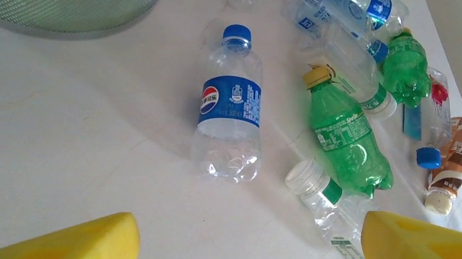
Which way, left or right in the camera view, would the blue cap located at column 428, row 156 need to slide to close the horizontal gap with the green bottle located at column 338, row 120? -> left
If a robot asked for the item further right, in the camera's view, chose wrongly, which did it take, the blue cap located at column 428, row 156 or the green bottle located at column 338, row 120? -> the green bottle
